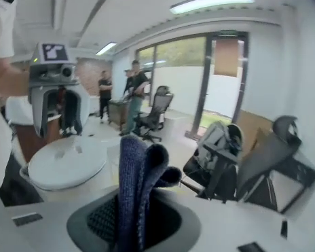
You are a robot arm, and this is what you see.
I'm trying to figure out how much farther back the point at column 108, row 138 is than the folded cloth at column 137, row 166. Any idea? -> Roughly 2.07 m farther from the camera.
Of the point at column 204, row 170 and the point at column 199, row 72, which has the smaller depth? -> The point at column 204, row 170 is the nearer one.
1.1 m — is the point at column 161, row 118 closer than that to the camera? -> Nope
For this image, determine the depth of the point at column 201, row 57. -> 2.23 m.
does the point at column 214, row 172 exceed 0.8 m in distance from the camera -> Nope
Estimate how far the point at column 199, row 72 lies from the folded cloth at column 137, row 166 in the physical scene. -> Around 2.85 m.
